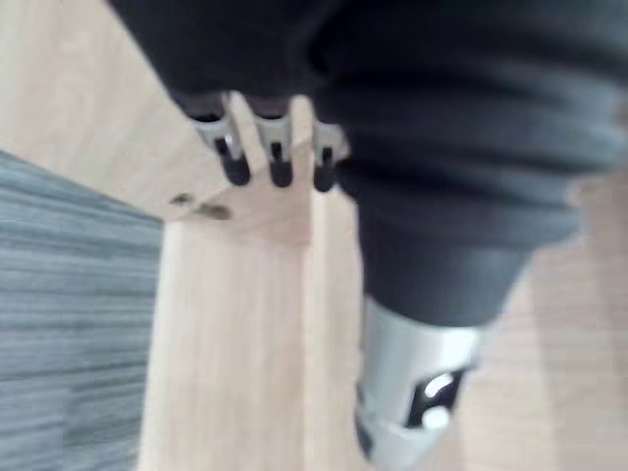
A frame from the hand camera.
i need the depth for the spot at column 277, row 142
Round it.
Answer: Its depth is about 6 in.
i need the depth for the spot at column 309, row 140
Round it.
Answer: Its depth is about 13 in.
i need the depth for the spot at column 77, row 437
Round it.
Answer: Its depth is about 19 in.
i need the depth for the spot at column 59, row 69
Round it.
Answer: Its depth is about 11 in.
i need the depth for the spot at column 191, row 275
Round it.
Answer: Its depth is about 24 in.
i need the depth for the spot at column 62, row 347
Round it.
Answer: Its depth is about 19 in.
